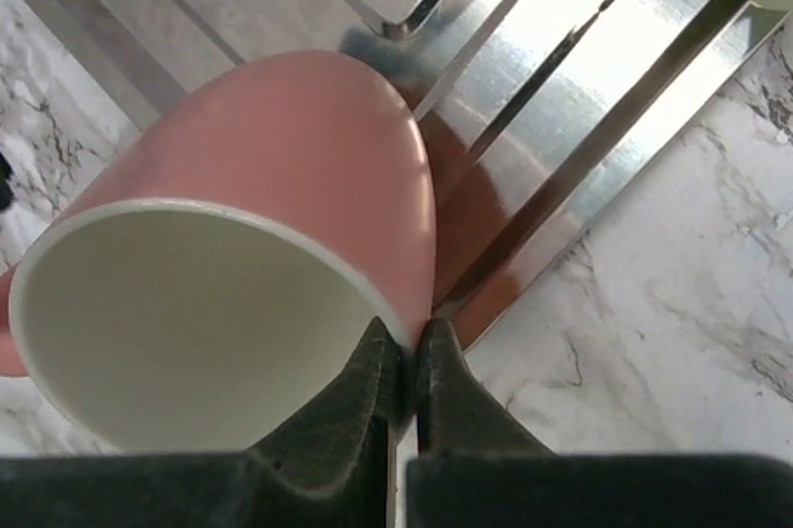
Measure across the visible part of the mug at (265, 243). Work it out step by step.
Actual span ≈ 10.1 cm
Edge pixels: (32, 378), (425, 151)
Span in pixels = √((425 − 32)² + (378 − 151)²) = 454 px
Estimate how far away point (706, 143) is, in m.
0.195
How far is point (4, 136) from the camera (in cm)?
29.3
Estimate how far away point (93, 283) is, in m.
0.142
